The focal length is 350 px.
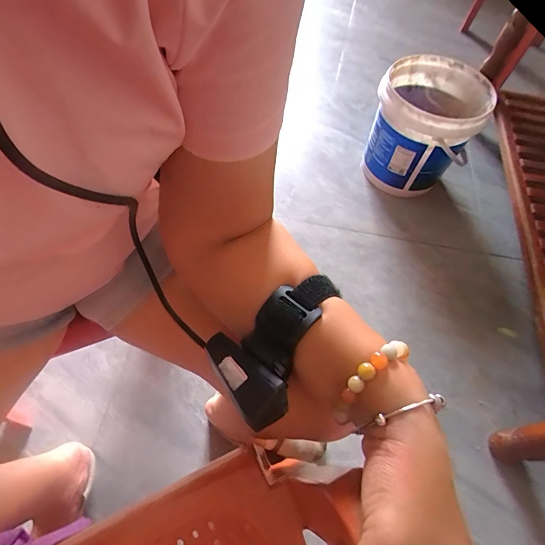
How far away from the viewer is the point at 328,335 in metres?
0.225

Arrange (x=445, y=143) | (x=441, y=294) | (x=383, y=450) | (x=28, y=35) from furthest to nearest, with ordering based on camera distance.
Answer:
(x=441, y=294), (x=445, y=143), (x=383, y=450), (x=28, y=35)

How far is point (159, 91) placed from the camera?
0.149m

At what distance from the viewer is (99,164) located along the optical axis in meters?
0.168

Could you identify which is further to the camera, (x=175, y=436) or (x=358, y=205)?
(x=358, y=205)

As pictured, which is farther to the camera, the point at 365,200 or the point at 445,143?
the point at 365,200

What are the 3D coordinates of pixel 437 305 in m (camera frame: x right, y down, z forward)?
(0.399, 0.079, 0.841)

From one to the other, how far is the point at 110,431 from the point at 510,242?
1013 millimetres

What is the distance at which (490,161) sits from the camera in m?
0.998

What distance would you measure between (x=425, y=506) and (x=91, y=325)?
0.411 meters

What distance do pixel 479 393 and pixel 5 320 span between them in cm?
80.4

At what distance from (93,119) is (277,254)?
0.144m

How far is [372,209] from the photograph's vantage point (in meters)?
0.980

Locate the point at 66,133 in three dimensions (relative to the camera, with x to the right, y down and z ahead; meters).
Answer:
(-0.088, -0.059, 0.149)

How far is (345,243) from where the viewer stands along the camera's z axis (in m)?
0.931

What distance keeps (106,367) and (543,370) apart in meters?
0.873

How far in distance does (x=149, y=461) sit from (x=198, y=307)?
494 millimetres

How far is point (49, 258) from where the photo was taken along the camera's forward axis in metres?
0.231

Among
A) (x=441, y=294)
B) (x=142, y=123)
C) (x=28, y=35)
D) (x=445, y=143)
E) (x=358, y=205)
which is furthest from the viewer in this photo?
(x=358, y=205)

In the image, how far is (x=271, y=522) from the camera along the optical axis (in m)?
0.334

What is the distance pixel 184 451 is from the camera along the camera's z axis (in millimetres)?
647

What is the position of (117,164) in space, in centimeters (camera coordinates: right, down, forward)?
(-7.8, -5.4, 17.4)
